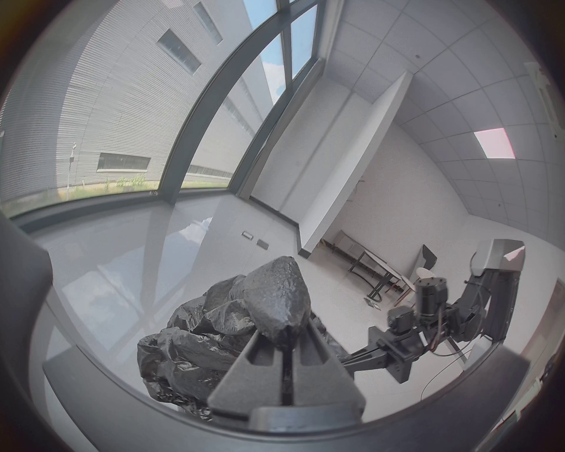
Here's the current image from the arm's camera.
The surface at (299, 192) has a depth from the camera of 277 cm.
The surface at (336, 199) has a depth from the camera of 158 cm.
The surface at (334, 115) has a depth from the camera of 234 cm.
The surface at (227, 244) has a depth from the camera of 112 cm.
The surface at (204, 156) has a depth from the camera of 138 cm.
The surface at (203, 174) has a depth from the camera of 155 cm.
